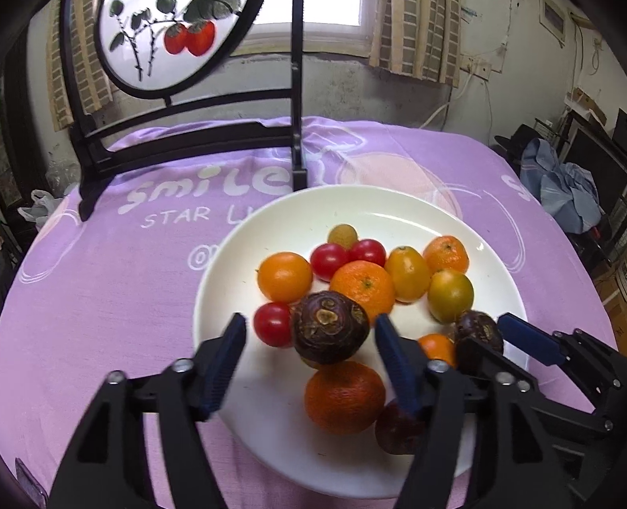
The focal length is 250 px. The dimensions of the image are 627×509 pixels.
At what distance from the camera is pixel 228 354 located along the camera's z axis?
0.283ft

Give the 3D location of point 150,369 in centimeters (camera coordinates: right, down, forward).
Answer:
(-12.1, 8.6, 13.8)

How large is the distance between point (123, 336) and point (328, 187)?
0.234 meters

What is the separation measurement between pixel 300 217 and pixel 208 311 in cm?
11.6

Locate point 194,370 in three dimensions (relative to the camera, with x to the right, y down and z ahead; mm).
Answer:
(-41, 40, 71)

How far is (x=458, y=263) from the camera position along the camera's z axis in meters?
0.179

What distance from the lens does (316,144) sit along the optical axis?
35.6cm

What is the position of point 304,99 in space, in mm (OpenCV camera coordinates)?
(-30, -588, 797)

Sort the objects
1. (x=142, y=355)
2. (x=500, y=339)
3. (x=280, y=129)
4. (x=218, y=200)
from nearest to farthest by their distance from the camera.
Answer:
(x=500, y=339) → (x=142, y=355) → (x=218, y=200) → (x=280, y=129)

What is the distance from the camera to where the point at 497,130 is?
33.27 inches

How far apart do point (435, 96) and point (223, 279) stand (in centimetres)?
107.0

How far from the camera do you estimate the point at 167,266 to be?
0.198 meters

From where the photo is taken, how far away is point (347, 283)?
0.492 feet

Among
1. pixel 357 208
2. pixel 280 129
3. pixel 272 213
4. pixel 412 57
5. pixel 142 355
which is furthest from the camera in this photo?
pixel 412 57

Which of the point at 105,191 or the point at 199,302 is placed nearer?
the point at 199,302

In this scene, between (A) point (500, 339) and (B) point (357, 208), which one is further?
(B) point (357, 208)

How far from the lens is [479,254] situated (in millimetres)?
196

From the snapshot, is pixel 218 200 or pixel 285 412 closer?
pixel 285 412

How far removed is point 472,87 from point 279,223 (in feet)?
3.687

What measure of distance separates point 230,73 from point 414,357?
97.1 centimetres

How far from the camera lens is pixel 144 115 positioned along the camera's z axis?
23.1cm

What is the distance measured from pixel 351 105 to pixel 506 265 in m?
0.859

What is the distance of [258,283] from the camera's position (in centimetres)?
16.2
